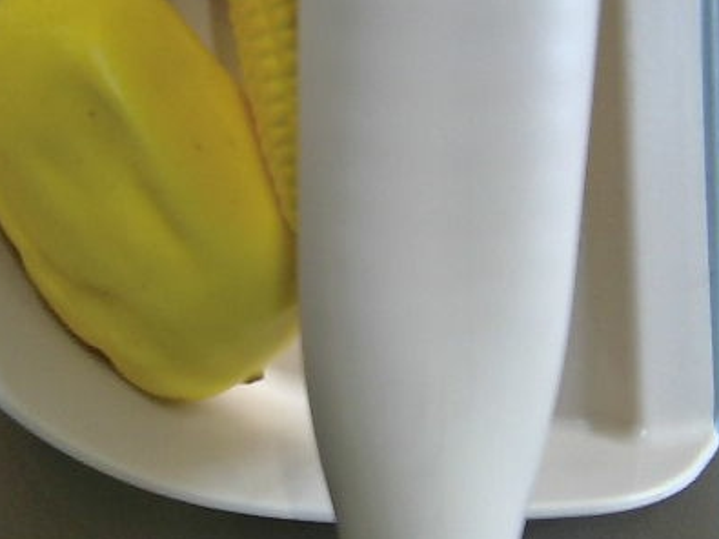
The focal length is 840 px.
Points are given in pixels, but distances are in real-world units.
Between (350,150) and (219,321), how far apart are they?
6.8 cm

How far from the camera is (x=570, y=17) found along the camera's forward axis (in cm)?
10.5

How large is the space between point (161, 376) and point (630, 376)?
107 mm

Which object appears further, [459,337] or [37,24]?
[37,24]

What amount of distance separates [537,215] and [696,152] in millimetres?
102

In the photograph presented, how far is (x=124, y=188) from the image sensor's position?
6.09 inches

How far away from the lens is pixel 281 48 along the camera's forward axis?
0.438ft

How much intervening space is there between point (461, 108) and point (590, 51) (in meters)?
0.021

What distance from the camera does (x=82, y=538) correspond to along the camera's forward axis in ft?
0.773

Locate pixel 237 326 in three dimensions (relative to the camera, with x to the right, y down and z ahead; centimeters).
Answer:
(-2.4, 1.1, 16.4)

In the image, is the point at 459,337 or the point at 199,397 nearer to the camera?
the point at 459,337

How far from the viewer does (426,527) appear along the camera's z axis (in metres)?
0.103

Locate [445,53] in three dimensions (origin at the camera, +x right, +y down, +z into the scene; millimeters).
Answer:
(10, -25, 101)

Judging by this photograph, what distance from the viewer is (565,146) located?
106 millimetres

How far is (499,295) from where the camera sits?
0.103 metres

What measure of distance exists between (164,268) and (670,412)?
0.394ft

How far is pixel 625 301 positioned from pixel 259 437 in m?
0.090

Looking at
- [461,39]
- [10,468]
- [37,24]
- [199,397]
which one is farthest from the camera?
[10,468]

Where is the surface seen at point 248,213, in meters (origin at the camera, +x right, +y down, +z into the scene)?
(-0.021, -0.010, 0.159)

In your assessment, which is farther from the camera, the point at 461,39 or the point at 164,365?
the point at 164,365

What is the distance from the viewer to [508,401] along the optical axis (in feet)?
0.341

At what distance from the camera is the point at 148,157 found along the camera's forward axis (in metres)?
0.154

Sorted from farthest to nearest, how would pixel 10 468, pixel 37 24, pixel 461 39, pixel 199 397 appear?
pixel 10 468, pixel 199 397, pixel 37 24, pixel 461 39
